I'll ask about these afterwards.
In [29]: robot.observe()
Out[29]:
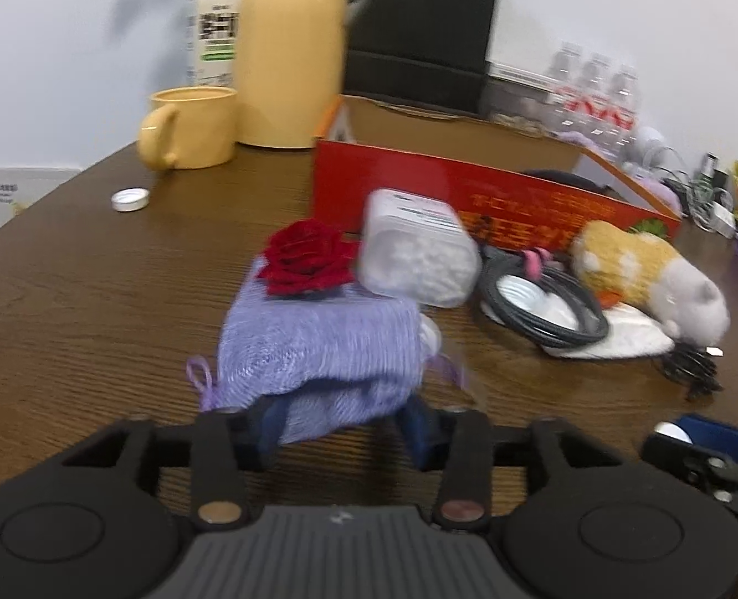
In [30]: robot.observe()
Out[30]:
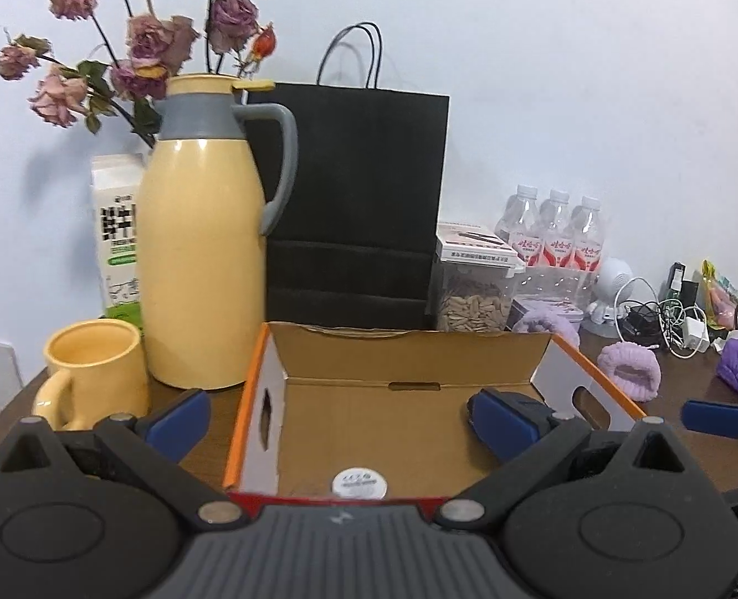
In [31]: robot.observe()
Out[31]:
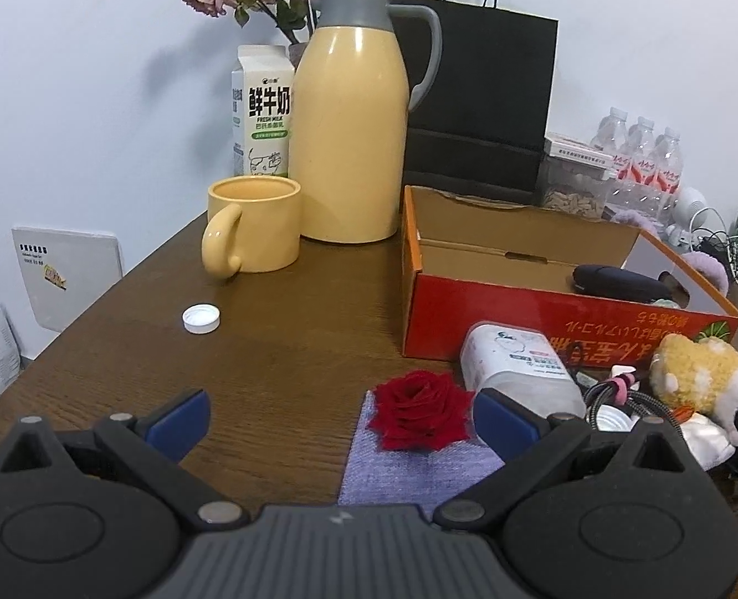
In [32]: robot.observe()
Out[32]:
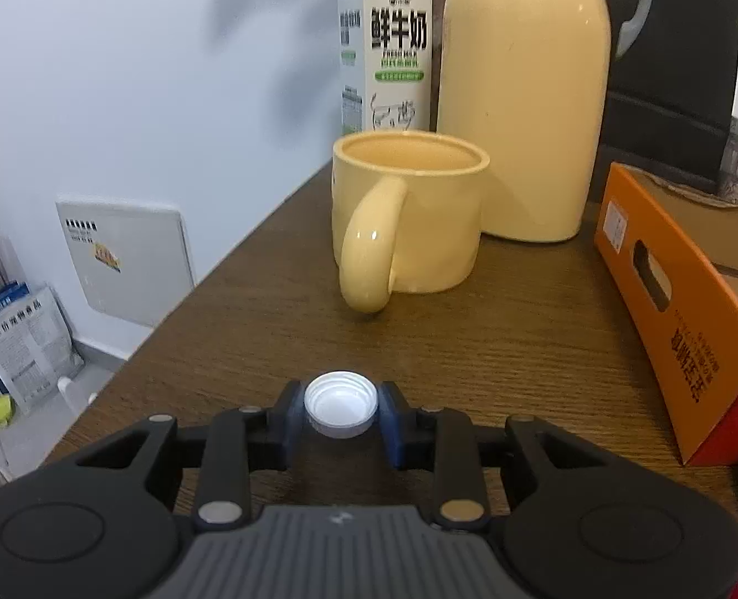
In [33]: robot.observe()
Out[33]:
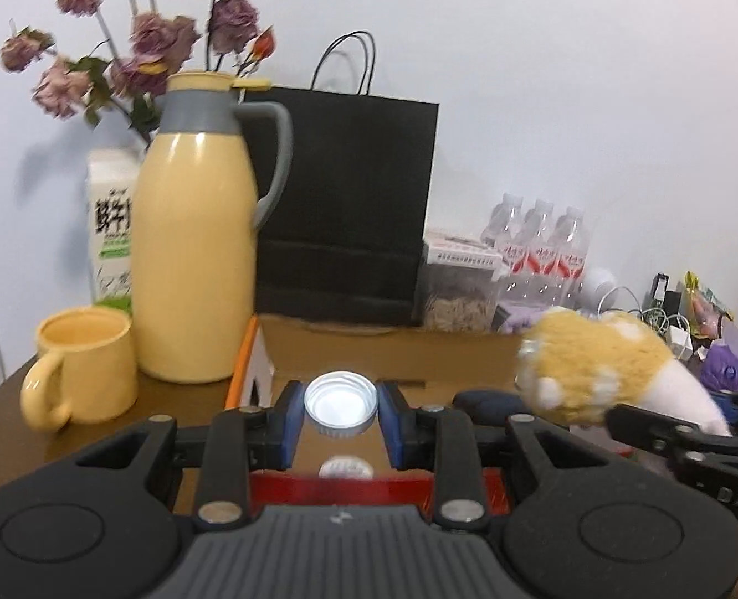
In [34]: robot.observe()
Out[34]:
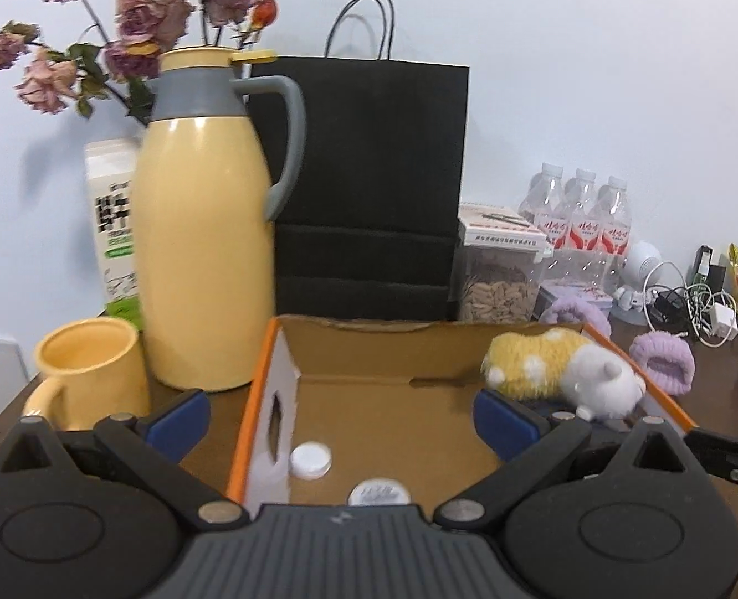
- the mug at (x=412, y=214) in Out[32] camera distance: 21.4 centimeters
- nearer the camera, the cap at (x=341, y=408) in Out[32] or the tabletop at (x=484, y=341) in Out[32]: the cap
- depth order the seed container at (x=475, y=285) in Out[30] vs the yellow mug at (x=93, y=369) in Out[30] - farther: the seed container
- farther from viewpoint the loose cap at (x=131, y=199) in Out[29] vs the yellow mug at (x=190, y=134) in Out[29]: the yellow mug
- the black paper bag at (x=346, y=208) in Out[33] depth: 52.1 centimeters
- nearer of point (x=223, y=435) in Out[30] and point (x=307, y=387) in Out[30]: point (x=223, y=435) in Out[30]
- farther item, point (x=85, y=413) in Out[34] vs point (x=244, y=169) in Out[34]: point (x=244, y=169) in Out[34]
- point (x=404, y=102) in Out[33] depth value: 47.7 centimeters
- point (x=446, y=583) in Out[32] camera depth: 4.5 centimeters
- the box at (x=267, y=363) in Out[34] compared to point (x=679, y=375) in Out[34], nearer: the box at (x=267, y=363) in Out[34]
